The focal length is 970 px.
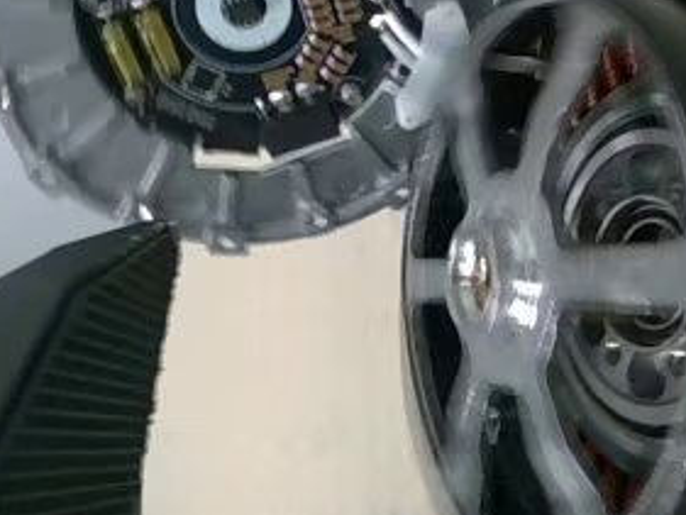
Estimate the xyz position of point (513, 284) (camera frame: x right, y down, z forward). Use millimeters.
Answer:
(24, 4, 138)

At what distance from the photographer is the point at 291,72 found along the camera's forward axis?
0.170m

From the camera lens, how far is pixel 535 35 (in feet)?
0.448

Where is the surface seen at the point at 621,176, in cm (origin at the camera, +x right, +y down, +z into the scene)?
(3.6, -1.0, 12.2)

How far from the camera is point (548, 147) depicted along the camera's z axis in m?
0.134

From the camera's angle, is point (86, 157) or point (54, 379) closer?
point (54, 379)

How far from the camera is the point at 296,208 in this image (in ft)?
0.596

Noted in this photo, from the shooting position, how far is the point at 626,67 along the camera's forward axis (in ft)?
0.388

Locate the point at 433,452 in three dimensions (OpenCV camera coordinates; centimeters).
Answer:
(1.4, 3.0, 15.5)

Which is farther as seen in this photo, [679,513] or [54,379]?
[679,513]

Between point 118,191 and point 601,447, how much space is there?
0.097m

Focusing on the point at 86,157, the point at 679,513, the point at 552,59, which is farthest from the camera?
the point at 86,157

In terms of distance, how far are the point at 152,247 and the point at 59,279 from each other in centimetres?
1.5

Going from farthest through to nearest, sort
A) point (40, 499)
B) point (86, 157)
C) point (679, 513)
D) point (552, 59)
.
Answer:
point (86, 157), point (552, 59), point (679, 513), point (40, 499)

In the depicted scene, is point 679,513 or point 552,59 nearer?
point 679,513

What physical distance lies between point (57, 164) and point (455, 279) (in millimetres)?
73

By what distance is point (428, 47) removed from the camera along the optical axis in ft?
0.528

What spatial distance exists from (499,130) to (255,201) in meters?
0.054

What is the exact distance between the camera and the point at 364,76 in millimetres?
169

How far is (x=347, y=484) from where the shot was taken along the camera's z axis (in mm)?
317

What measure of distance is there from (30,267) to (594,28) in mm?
72

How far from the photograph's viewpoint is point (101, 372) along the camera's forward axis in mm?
81

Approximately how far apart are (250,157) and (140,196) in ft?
0.069
